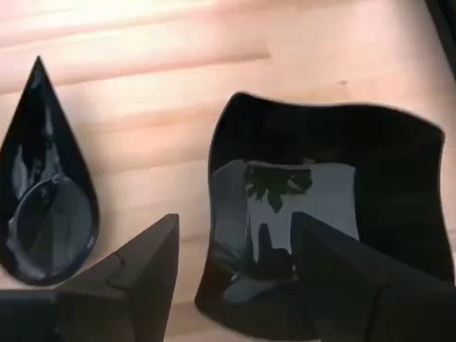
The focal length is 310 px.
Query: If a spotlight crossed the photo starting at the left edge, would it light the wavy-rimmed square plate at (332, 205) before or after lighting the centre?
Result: after
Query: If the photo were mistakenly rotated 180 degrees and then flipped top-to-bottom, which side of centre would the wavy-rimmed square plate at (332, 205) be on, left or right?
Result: left
